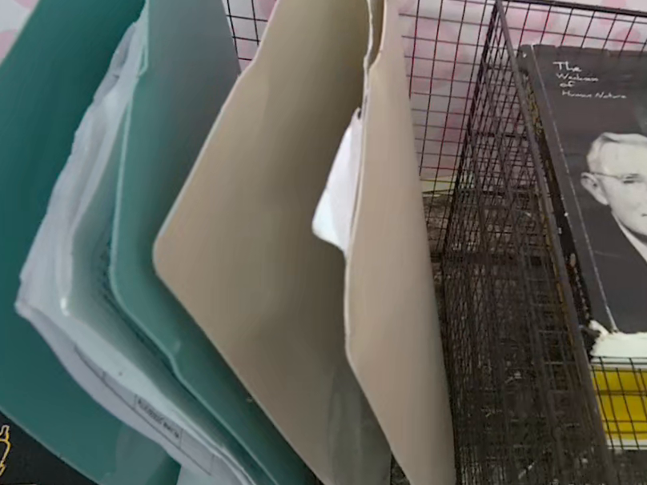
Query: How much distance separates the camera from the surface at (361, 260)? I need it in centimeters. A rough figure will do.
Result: approx. 14 cm
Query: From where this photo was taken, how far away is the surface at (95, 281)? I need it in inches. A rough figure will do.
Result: approx. 6 in
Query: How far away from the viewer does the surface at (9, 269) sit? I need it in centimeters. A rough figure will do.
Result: approx. 18 cm
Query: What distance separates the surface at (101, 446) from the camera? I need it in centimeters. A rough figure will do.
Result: approx. 25 cm
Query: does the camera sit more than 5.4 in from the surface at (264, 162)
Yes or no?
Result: yes
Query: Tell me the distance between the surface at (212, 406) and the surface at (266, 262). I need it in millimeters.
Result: approx. 43 mm
